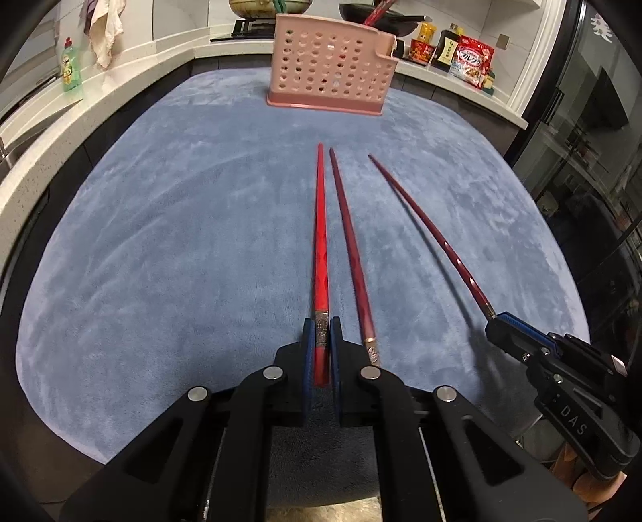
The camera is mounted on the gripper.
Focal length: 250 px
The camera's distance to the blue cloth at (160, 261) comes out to 5.7 in.
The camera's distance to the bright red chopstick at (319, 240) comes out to 6.9 in.
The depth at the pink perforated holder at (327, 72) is 10.7 in.
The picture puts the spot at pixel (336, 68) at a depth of 10.4 in.
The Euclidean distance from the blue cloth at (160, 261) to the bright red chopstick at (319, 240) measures 4.6 in.
